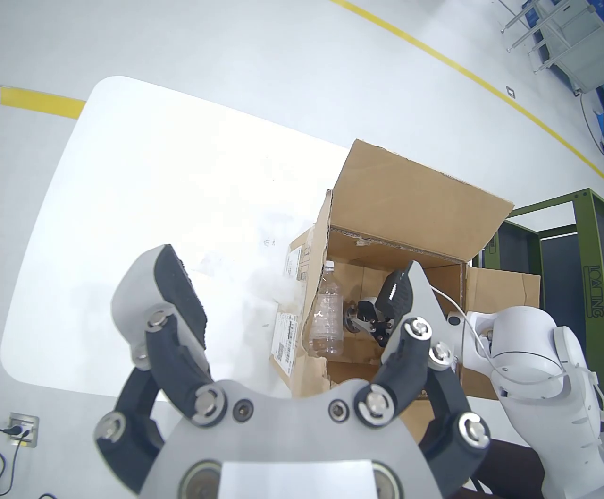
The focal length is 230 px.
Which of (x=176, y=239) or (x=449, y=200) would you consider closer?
(x=449, y=200)

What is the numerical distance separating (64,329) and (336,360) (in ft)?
1.610

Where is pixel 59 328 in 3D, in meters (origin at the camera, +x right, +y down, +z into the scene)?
(-0.388, 0.127, 0.344)

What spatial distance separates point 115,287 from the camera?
0.379 metres

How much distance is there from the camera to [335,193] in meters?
0.307

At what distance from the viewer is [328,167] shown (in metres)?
0.541

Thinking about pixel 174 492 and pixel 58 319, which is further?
pixel 58 319

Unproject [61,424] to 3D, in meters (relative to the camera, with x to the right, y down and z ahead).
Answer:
(-0.382, 0.282, 0.324)

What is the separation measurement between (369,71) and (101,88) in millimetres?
1639

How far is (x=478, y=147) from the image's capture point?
1.695m

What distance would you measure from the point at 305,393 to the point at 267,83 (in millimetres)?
1483

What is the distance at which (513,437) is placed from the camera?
133.6 centimetres

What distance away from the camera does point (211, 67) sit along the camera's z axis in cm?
114.1

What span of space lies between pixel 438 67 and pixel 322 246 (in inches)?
94.42

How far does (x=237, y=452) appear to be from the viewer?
52 millimetres

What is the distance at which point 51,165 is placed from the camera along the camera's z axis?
0.873m

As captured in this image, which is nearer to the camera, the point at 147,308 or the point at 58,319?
the point at 147,308

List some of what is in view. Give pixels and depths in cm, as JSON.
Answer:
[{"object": "bottle", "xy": [328, 315], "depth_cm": 42.4}]
